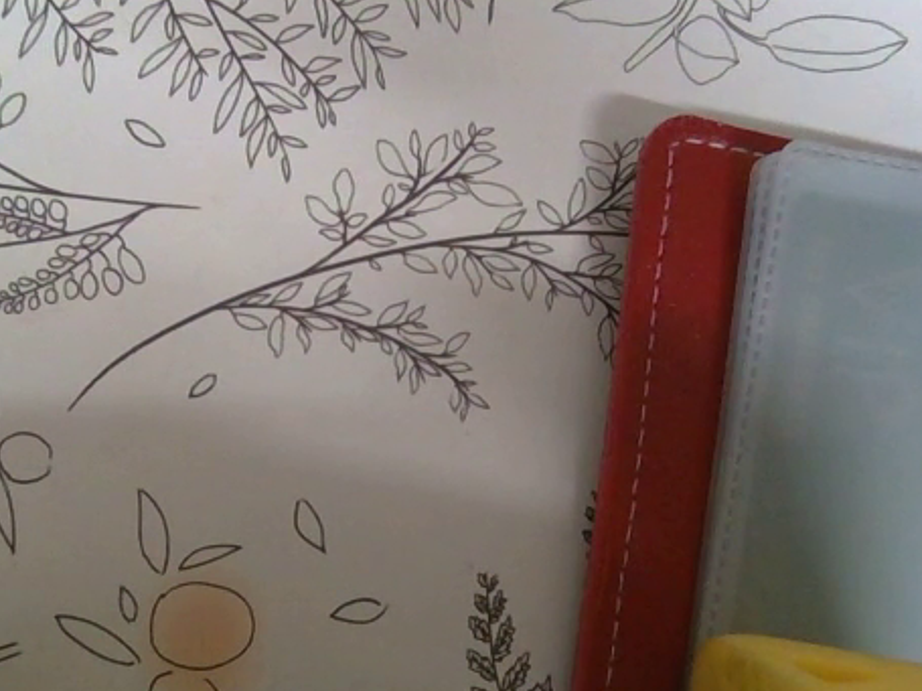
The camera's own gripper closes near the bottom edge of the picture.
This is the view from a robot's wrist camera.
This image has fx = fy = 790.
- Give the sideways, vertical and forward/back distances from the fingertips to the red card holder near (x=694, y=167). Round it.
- right 4 cm, then up 5 cm, then forward 3 cm
